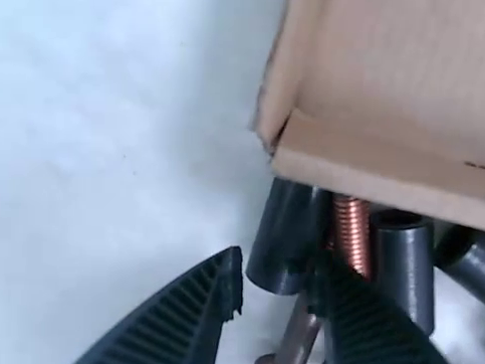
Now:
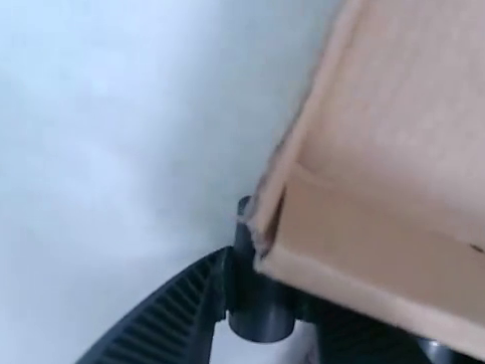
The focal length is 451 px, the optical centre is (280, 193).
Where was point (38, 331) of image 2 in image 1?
[102, 270]
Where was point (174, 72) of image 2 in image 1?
[207, 26]
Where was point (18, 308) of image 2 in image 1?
[85, 250]
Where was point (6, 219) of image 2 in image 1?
[76, 168]
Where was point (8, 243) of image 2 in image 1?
[77, 190]
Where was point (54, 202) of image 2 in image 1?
[114, 149]
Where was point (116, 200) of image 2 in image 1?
[165, 143]
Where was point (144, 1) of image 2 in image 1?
out of view
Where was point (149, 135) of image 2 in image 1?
[189, 82]
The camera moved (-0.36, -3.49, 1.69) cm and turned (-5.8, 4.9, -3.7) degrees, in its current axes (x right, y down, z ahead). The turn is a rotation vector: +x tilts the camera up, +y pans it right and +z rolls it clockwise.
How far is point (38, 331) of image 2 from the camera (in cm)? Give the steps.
Same point in image 1: (102, 270)
Lens distortion: small
Corrected for the turn = (102, 270) rotated by (5.8, -4.9, 3.7) degrees = (55, 213)
Shift in y = 213 - 331 = -118 px
Pixels from centre = 213 - 193 = 20 px
Depth = (focal length * move down - pixels from centre * move ahead) / shift = (451 * (-3.49) - 20 * 1.69) / (-118) = (-1573.99 - 33.8) / (-118) = -1607.79 / (-118) = 13.6 cm
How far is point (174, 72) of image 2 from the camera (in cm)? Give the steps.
Same point in image 1: (207, 26)
Lens distortion: small
Corrected for the turn = (207, 26) rotated by (5.8, -4.9, 3.7) degrees = (176, -38)
Shift in y = -38 - 72 = -110 px
Pixels from centre = -38 - 193 = -231 px
Depth = (focal length * move down - pixels from centre * move ahead) / shift = (451 * (-3.49) - (-231) * 1.69) / (-110) = (-1573.99 - (-390.39)) / (-110) = -1183.6 / (-110) = 10.8 cm
